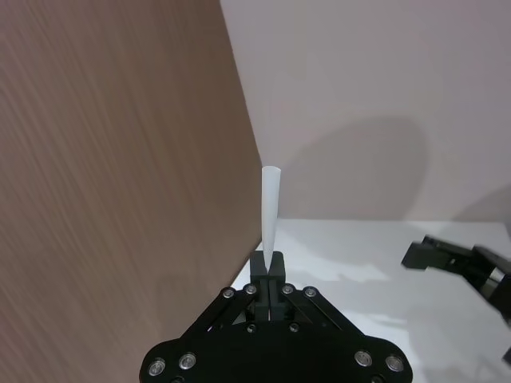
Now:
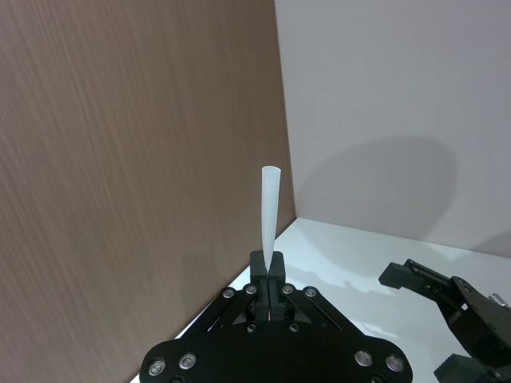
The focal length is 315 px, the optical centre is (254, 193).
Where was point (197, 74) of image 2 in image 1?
[152, 78]
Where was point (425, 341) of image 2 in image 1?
[431, 320]
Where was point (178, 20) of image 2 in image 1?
[122, 20]
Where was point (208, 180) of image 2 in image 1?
[181, 192]
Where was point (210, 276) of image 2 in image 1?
[198, 295]
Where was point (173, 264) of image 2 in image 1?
[156, 289]
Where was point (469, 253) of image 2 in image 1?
[450, 224]
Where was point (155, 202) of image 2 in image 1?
[125, 223]
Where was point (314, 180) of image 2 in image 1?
[289, 177]
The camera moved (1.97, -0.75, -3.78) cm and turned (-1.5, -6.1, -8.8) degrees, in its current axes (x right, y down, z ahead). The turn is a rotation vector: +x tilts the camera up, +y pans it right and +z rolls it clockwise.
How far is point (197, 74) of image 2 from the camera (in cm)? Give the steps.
Match in image 1: (152, 78)
Lens distortion: small
Corrected for the turn = (152, 78) rotated by (1.5, 6.1, 8.8) degrees = (206, 60)
Parallax in y = 60 - 74 = -14 px
Pixels from centre = 60 - 193 = -133 px
Depth = (focal length * move down - pixels from centre * move ahead) / parallax = (315 * (-0.75) - (-133) * (-3.78)) / (-14) = (-236.25 - 502.74) / (-14) = -738.99 / (-14) = 52.8 cm
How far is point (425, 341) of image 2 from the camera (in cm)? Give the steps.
Match in image 1: (431, 320)
Lens distortion: small
Corrected for the turn = (431, 320) rotated by (1.5, 6.1, 8.8) degrees = (453, 348)
Parallax in x = 453 - 425 = 28 px
Pixels from centre = 453 - 254 = 199 px
Depth = (focal length * move right - pixels from centre * move ahead) / parallax = (315 * 1.97 - 199 * (-3.78)) / 28 = (620.55 - (-752.22)) / 28 = 1372.77 / 28 = 49.0 cm
